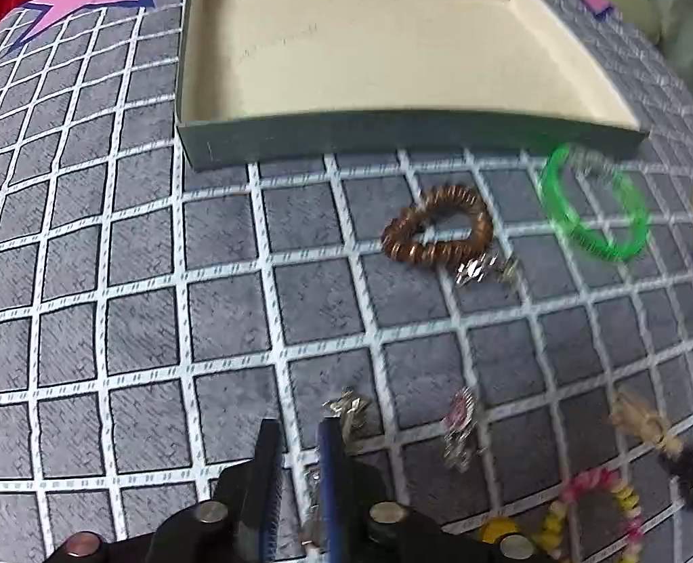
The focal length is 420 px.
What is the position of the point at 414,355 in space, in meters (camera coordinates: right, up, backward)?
(0.029, -0.031, -0.173)

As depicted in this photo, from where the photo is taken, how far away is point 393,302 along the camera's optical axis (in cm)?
18.3

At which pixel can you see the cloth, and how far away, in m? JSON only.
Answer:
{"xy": [81, 335], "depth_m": 0.160}

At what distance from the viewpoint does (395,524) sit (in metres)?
0.066

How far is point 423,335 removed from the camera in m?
0.178

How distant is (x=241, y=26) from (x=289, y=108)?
0.341ft

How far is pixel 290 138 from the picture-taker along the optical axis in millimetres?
194

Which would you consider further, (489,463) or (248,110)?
(248,110)

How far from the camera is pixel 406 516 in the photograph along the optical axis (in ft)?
0.223

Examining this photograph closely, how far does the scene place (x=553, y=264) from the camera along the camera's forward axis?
0.201 meters

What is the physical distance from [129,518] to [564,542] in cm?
19.3

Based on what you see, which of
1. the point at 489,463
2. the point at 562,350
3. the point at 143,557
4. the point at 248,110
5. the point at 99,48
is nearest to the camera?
the point at 143,557

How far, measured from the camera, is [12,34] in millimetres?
268

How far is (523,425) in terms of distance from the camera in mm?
166

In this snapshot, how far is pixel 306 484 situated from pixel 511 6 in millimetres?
427

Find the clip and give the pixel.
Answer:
(347,408)

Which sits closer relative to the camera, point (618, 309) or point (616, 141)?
point (618, 309)

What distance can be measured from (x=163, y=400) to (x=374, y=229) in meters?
0.122

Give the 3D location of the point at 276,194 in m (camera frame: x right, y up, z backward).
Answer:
(-0.033, 0.043, -0.200)
